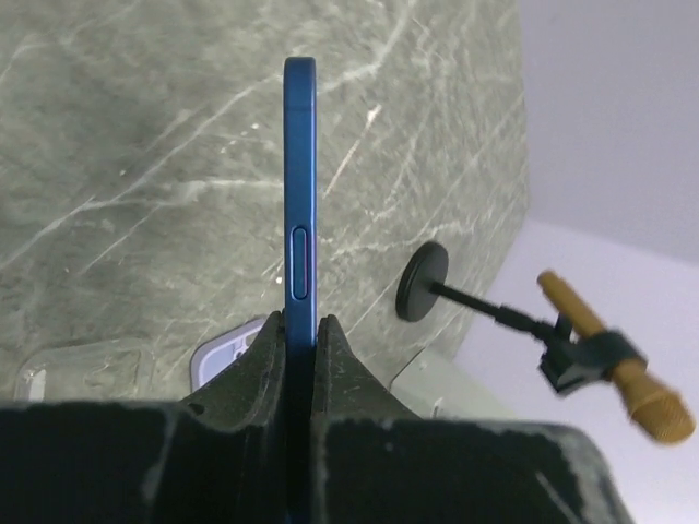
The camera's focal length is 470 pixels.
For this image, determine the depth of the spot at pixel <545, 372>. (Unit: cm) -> Roughly 50.3 cm from the viewpoint.
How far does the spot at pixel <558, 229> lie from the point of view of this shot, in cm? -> About 97.8 cm from the camera.
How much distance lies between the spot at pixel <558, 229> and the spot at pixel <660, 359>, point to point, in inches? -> It's about 11.9 in.
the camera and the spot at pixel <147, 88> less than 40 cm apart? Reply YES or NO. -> YES
